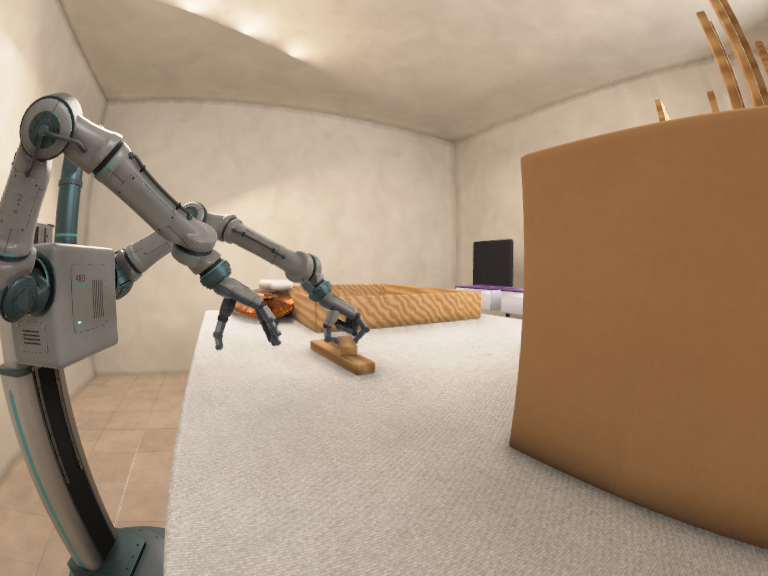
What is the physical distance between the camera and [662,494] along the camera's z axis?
19.5cm

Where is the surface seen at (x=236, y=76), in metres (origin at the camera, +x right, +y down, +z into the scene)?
(-1.296, -1.858, 2.299)

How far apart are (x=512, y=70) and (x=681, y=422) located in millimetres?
2943

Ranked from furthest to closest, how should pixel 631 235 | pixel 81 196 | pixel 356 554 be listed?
1. pixel 81 196
2. pixel 631 235
3. pixel 356 554

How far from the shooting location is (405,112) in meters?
3.240

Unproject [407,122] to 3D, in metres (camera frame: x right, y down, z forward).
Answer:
(0.272, -1.914, 3.502)

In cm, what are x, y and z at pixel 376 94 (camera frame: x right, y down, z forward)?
(-7.3, -188.0, 284.4)

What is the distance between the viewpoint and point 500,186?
135.51 inches

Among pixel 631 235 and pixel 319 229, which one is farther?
pixel 319 229

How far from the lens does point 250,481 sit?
11.98 inches

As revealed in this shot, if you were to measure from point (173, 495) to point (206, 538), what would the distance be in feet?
0.262

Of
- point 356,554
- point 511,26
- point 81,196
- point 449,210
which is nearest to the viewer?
point 356,554

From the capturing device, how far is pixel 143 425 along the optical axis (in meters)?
1.608

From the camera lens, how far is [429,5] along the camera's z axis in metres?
1.563

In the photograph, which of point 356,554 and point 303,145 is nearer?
point 356,554

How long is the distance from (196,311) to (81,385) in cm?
134.3

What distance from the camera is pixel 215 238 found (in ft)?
1.760

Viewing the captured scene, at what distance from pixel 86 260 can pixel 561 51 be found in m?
2.967

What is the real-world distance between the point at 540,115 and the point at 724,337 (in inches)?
137.83

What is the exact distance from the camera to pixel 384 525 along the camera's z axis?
0.825ft

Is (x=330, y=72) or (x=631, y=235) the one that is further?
(x=330, y=72)

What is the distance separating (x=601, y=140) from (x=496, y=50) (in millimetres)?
2486

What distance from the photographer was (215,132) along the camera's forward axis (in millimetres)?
2708
